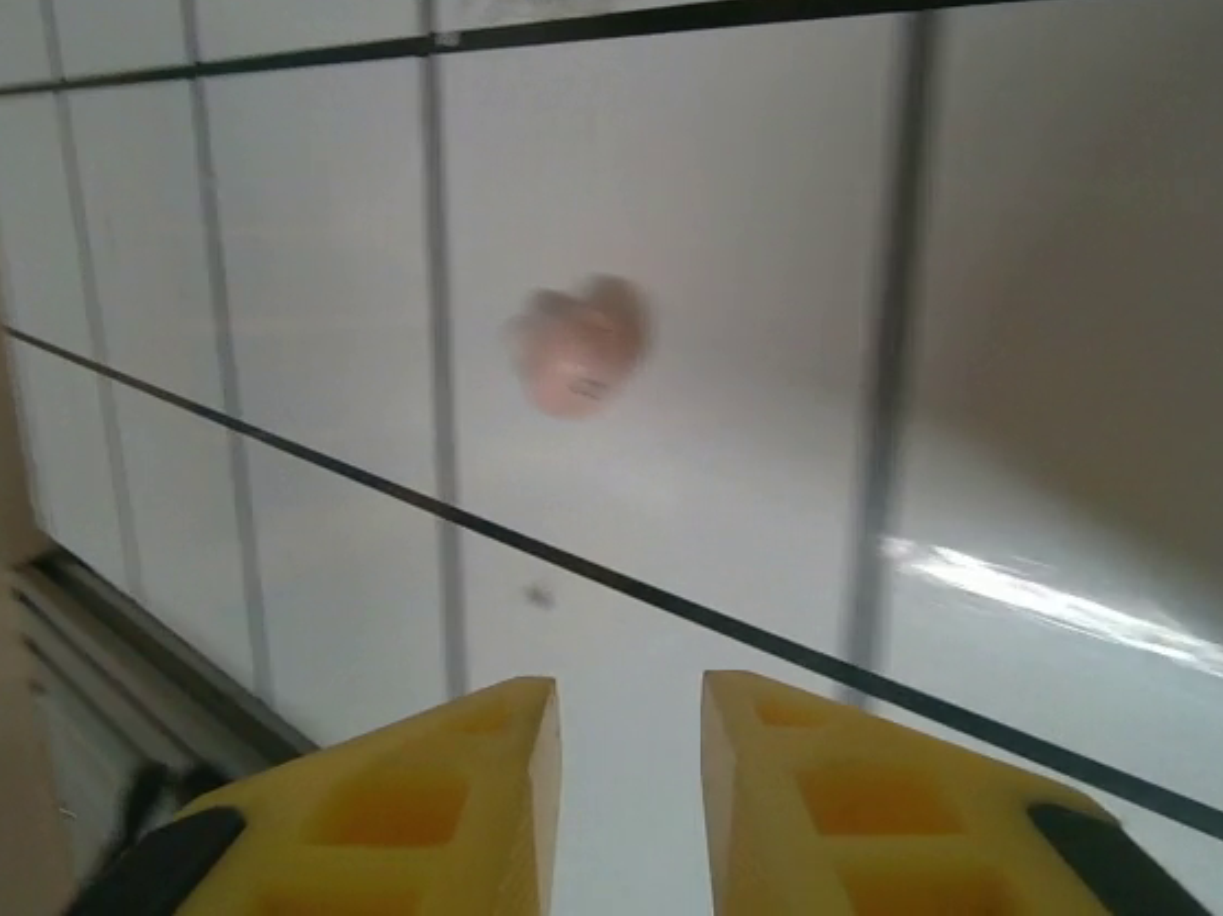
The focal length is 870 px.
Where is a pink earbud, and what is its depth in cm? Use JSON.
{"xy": [580, 345], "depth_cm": 16.1}
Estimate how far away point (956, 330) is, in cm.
11.6
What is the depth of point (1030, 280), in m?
0.109
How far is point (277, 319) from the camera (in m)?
0.231
